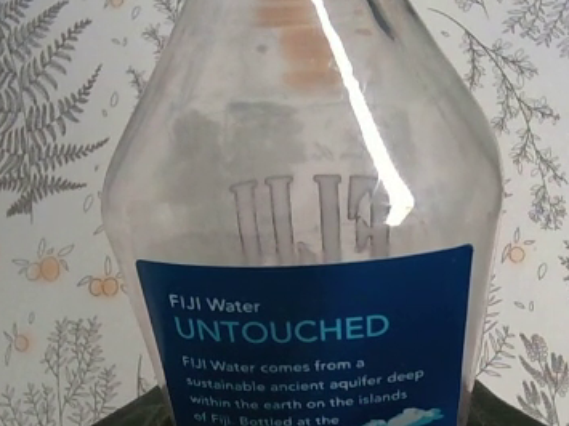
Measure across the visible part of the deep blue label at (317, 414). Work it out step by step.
Real span ≈ 3.9 cm
Edges: (177, 421), (457, 408)
Span in pixels = √((457 − 177)² + (421 − 408)²) = 280 px
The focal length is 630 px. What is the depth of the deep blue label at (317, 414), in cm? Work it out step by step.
Distance from the camera = focal length × real span ÷ span in pixels = 630 × 3.9 ÷ 280 = 8.8 cm
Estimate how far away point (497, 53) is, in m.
0.32
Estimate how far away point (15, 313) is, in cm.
34.1
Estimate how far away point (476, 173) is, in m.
0.08
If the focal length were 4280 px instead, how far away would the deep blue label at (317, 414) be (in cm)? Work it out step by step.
Distance from the camera = focal length × real span ÷ span in pixels = 4280 × 3.9 ÷ 280 = 59.6 cm
